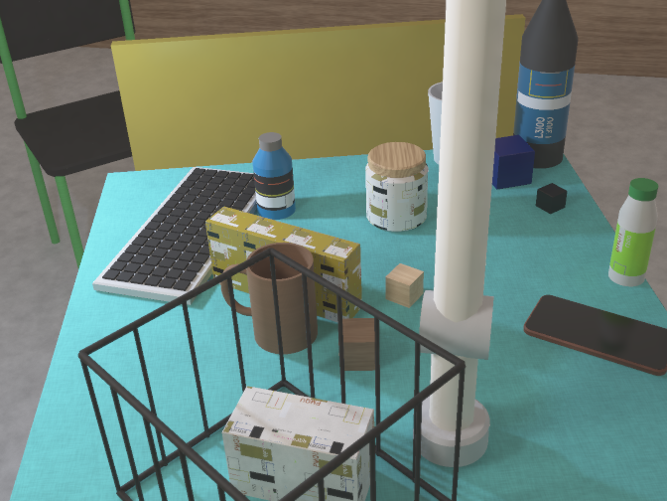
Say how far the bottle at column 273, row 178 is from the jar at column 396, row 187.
approximately 16.7cm

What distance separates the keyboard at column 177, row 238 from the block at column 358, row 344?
approximately 33.7cm

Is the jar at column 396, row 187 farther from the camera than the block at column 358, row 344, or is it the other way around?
the jar

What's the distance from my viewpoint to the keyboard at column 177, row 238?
approximately 109.0cm

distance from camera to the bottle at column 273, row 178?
approximately 111.2cm

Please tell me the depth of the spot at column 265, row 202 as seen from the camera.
approximately 113.6cm

